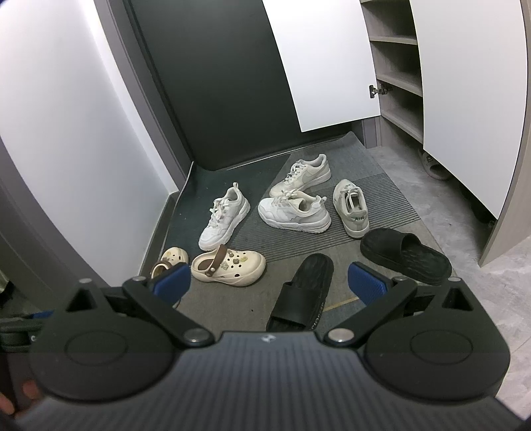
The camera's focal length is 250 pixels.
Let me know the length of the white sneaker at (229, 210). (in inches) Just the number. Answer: 10.2
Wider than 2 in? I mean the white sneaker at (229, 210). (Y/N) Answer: Y
